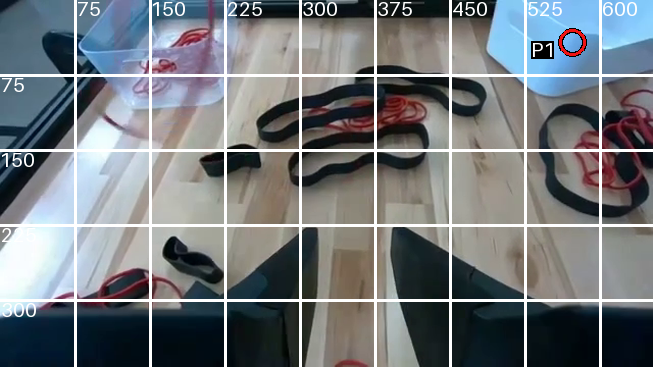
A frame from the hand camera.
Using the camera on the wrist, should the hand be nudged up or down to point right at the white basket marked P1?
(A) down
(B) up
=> B
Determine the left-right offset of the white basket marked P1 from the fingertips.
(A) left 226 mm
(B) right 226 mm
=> B
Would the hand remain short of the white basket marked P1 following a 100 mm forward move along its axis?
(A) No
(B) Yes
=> B
